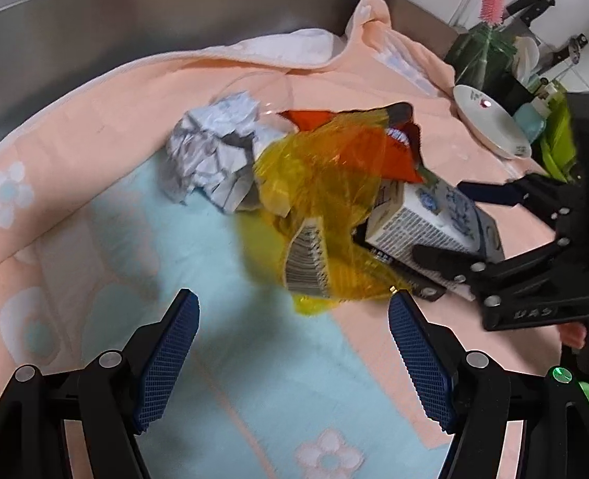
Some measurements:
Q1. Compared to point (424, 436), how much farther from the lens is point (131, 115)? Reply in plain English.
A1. 33 millimetres, approximately.

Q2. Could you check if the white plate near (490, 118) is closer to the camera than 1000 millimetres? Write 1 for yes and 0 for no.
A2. 1

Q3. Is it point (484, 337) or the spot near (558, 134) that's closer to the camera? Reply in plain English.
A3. That's point (484, 337).

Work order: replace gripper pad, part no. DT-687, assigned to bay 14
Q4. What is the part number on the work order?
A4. DT-687

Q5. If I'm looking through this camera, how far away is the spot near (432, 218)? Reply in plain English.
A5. The spot near (432, 218) sits about 185 millimetres away.

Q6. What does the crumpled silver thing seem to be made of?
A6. It looks like it is made of crumpled foil.

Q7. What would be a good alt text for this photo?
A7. A robot gripper hovers over a pile of crumpled wrappers and foil on a patterned cloth.

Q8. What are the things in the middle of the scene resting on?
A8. A blue and peach cloth with a flower pattern

